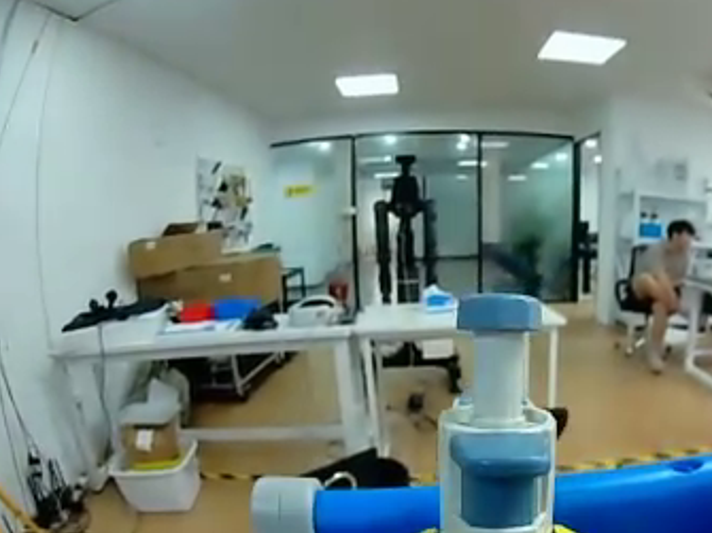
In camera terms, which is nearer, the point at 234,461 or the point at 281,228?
the point at 234,461

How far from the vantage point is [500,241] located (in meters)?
5.627

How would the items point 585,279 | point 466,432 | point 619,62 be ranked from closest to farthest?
point 466,432 < point 619,62 < point 585,279

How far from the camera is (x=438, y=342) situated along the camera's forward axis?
3013 mm

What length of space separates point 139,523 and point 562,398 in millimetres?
2517

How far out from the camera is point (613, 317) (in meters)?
4.189

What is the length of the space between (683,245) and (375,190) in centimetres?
379.3

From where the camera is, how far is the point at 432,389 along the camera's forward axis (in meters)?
2.938

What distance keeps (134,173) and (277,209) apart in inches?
120.80

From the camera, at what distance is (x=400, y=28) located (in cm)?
316.1

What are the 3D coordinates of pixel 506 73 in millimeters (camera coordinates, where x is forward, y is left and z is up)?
(4024, -1322, 1974)

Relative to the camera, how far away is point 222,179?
4471mm

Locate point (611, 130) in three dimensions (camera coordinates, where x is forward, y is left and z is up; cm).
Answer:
(397.1, -245.4, 152.7)

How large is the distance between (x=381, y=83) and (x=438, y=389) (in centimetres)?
312.5

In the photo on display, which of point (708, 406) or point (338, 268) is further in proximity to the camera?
point (338, 268)

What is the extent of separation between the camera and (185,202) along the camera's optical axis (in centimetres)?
382.9

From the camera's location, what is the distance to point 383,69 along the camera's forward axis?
4.096 m
